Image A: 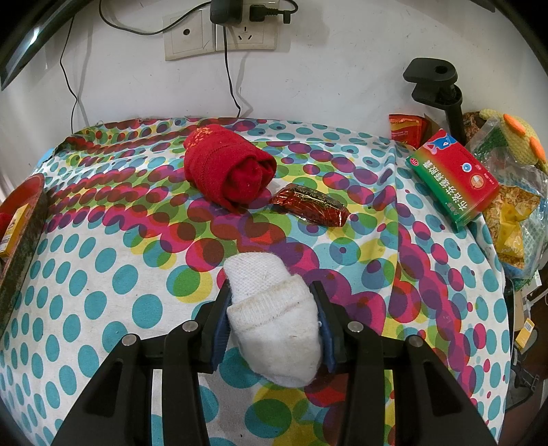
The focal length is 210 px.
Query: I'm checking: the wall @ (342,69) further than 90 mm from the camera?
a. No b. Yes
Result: b. Yes
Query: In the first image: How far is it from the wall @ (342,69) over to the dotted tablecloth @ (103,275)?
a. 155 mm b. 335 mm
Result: b. 335 mm
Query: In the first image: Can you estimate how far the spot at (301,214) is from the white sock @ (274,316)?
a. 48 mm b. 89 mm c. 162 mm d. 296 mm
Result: b. 89 mm
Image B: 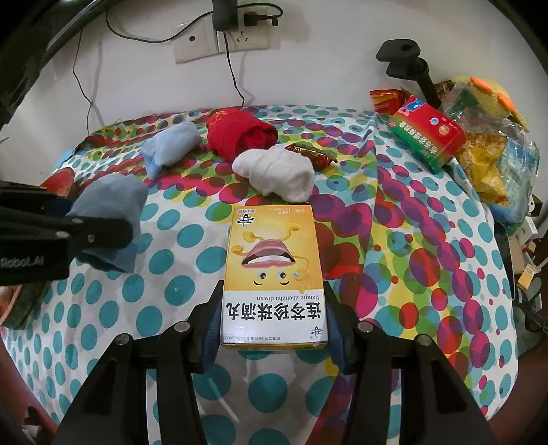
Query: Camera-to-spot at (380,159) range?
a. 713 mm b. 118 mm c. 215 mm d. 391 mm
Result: c. 215 mm
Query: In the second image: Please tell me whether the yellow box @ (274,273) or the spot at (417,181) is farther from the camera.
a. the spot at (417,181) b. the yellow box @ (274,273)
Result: a. the spot at (417,181)
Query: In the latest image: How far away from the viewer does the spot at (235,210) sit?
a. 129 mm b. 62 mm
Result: a. 129 mm
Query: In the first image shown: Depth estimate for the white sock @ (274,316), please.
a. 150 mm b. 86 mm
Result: b. 86 mm
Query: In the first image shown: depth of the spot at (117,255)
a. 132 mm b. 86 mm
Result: a. 132 mm
